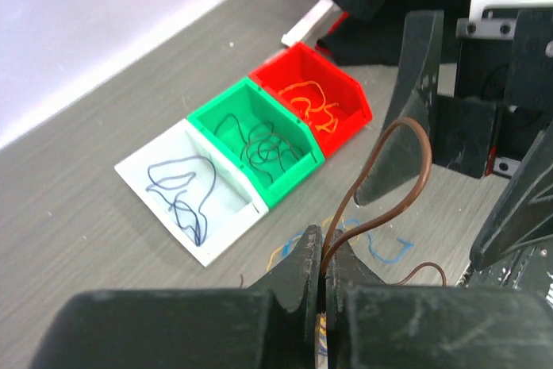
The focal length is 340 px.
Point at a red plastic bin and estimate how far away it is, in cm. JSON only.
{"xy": [298, 68], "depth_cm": 62.8}
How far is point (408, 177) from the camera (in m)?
0.227
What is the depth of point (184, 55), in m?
0.672
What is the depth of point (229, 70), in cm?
66.1
